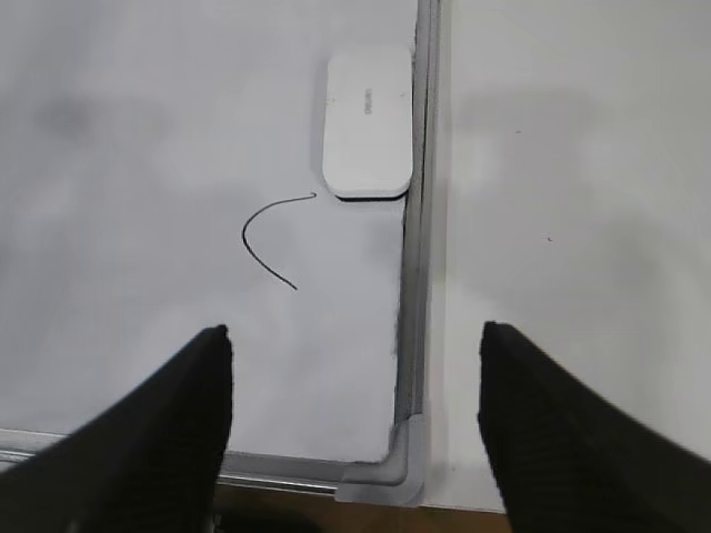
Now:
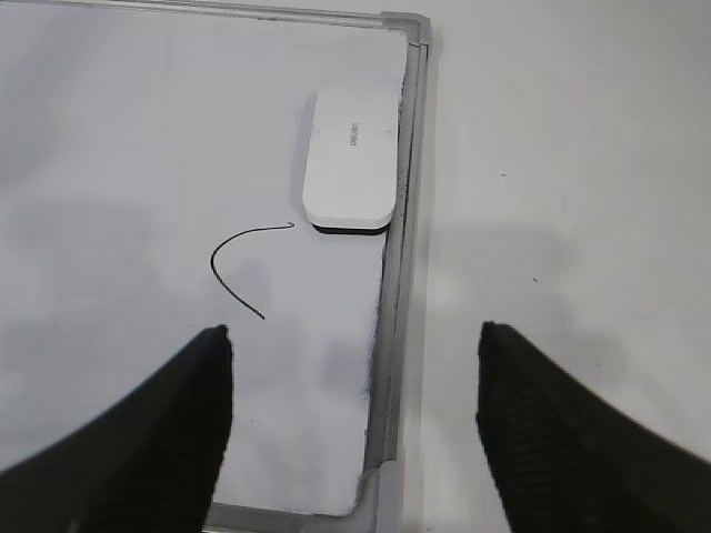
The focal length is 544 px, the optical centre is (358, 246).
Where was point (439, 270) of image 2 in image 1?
[457, 231]
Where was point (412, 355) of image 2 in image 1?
[434, 316]
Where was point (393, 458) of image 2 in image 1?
[420, 411]
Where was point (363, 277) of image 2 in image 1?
[385, 243]
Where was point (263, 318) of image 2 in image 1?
[296, 289]
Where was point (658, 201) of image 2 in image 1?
[675, 145]
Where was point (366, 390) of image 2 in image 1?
[393, 351]
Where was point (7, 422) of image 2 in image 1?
[84, 394]
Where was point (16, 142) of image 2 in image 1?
[47, 126]
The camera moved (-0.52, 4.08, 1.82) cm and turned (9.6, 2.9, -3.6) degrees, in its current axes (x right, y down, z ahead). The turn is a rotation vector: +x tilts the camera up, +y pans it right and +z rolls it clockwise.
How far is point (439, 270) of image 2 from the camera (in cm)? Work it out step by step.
Same point in image 1: (457, 231)
Lens distortion: small
Corrected for the turn = (457, 231) rotated by (-9.6, -2.9, 3.6) degrees = (427, 328)
Shift in y = 328 − 270 = 58 px
Pixels from centre = 328 − 246 = 82 px
Depth = (focal length × move down − pixels from centre × move ahead) ÷ shift = (544 × 4.08 − 82 × 1.82) ÷ 58 = (2219.52 − 149.24) ÷ 58 = 2070.28 ÷ 58 = 35.7 cm
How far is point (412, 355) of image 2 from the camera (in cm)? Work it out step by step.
Same point in image 1: (434, 316)
Lens distortion: small
Corrected for the turn = (434, 316) rotated by (-9.6, -2.9, 3.6) degrees = (401, 415)
Shift in y = 415 − 355 = 60 px
Pixels from centre = 415 − 246 = 169 px
Depth = (focal length × move down − pixels from centre × move ahead) ÷ shift = (544 × 4.08 − 169 × 1.82) ÷ 60 = (2219.52 − 307.58) ÷ 60 = 1911.94 ÷ 60 = 31.9 cm
